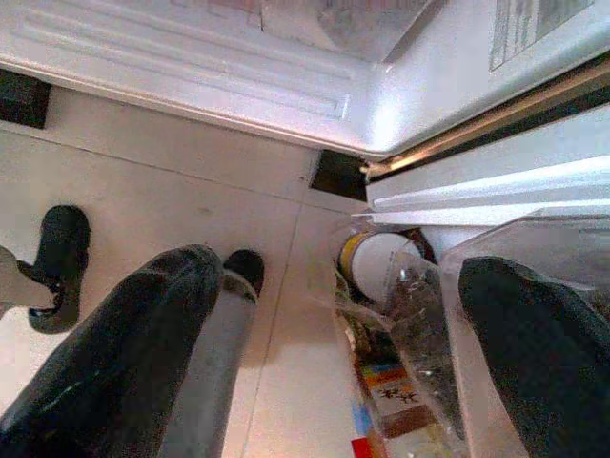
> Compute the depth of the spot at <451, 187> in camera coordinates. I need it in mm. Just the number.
266
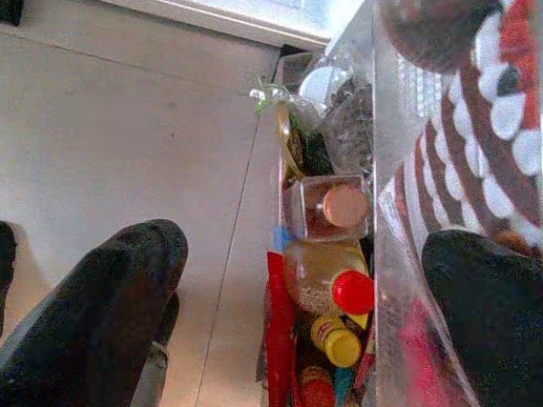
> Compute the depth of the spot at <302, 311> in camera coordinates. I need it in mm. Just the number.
405
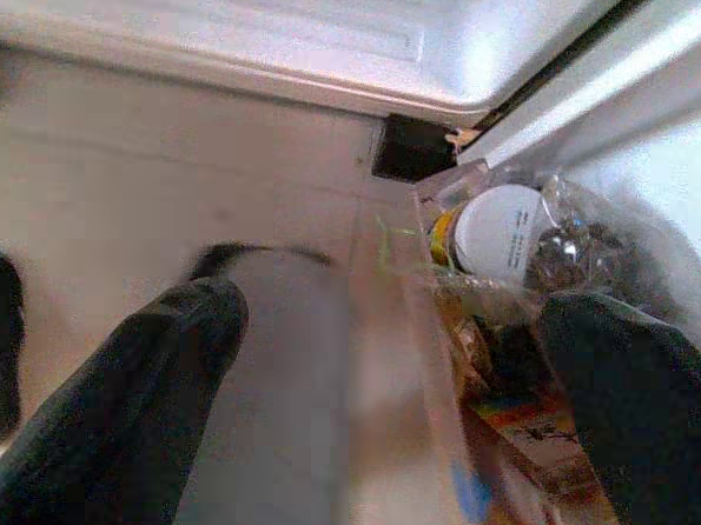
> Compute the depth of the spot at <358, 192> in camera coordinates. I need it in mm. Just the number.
546
